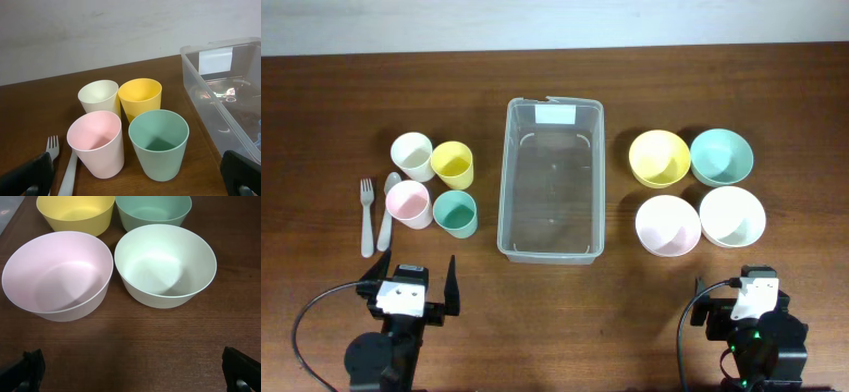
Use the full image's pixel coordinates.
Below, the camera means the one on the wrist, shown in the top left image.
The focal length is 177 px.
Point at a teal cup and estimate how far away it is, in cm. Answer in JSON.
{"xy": [158, 142], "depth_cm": 28.5}
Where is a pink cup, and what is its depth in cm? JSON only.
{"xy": [96, 142], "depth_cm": 29.2}
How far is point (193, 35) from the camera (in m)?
0.599
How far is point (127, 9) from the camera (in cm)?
52.7
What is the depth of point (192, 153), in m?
0.289
